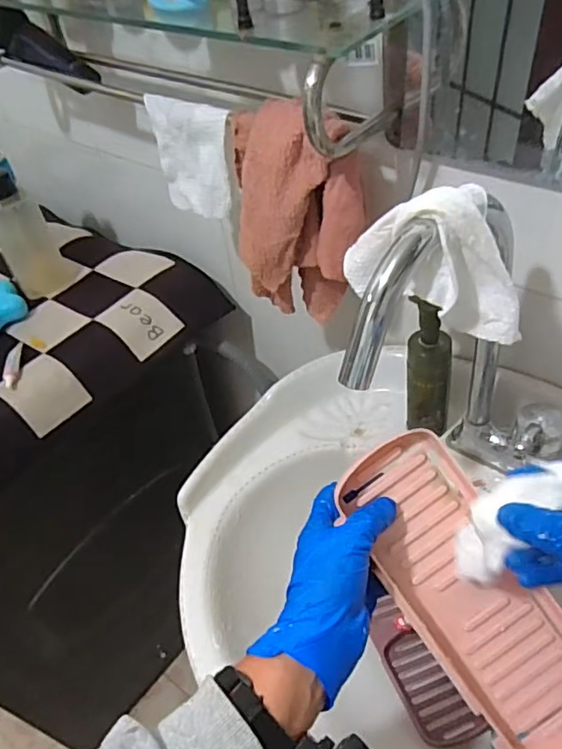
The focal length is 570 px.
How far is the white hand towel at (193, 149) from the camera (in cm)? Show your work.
Opposite edges: (191, 102), (195, 214)
True size: about 11.9 cm
Size in pixels = sqrt((195 - 191)^2 + (214 - 102)^2) = 112 px
Depth = focal length * true size / size in pixels = 570 * 11.9 / 112 = 60.6 cm
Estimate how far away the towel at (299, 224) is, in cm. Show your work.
Opposite edges: (297, 100), (311, 316)
True size: about 21.7 cm
Size in pixels = sqrt((311 - 297)^2 + (316 - 100)^2) = 216 px
Depth = focal length * true size / size in pixels = 570 * 21.7 / 216 = 57.3 cm
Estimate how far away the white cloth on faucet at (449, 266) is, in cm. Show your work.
Opposite edges: (343, 273), (510, 274)
True size: about 12.0 cm
Size in pixels = sqrt((510 - 343)^2 + (274 - 273)^2) = 167 px
Depth = focal length * true size / size in pixels = 570 * 12.0 / 167 = 41.0 cm
